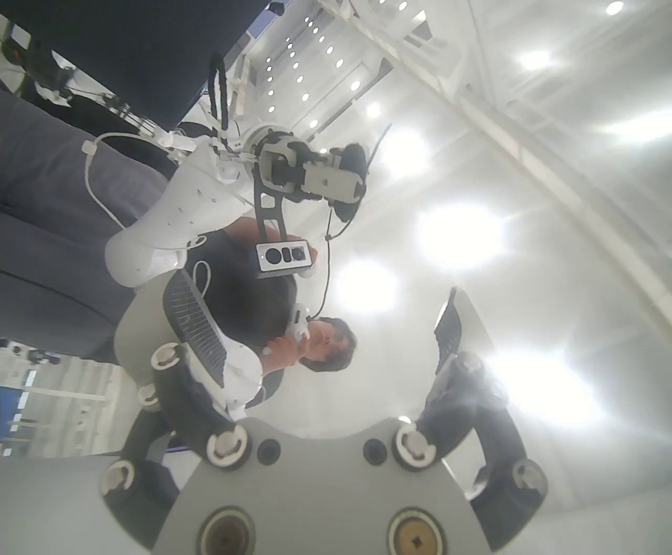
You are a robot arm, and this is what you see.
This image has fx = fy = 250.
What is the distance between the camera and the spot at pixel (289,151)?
0.267 metres.
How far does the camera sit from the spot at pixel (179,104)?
0.543 metres.
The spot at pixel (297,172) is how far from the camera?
0.270 metres.
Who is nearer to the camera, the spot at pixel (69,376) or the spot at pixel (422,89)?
The spot at pixel (69,376).
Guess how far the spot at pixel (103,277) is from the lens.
0.483 metres.
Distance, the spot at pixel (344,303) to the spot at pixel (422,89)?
4.829 metres.
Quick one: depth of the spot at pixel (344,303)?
3.144 metres.
